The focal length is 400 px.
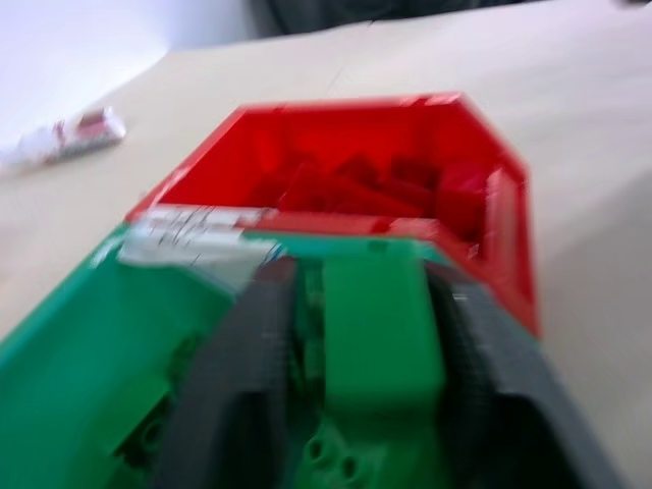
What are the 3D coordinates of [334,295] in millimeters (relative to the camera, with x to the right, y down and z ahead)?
(2, 10, 79)

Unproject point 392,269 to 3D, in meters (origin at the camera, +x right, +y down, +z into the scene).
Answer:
(0.014, 0.005, 0.081)

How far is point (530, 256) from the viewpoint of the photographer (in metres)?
0.181

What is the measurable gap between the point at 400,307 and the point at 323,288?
0.016 metres

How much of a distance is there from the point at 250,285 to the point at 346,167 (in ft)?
0.560

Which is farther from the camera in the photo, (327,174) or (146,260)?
(327,174)

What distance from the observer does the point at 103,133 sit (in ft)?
1.581

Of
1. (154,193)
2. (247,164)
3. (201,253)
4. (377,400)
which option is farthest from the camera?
(247,164)

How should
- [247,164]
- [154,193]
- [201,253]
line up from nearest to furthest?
[201,253], [154,193], [247,164]

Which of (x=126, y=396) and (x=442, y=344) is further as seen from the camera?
(x=126, y=396)

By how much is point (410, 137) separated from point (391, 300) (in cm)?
17.7

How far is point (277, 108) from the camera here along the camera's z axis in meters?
0.256

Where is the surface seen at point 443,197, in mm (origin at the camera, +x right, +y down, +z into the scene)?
(62, -25, 209)

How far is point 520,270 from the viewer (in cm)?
17.5

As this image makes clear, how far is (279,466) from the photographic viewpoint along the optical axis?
0.221ft

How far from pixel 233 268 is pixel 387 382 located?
101mm

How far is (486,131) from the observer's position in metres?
0.216

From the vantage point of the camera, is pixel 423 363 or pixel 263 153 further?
pixel 263 153

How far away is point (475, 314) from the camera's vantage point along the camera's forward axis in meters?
0.072

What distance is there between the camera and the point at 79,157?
508 millimetres

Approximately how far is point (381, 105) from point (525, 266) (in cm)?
11.9

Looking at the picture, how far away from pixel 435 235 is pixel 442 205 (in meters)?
0.079

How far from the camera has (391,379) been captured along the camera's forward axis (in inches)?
2.63
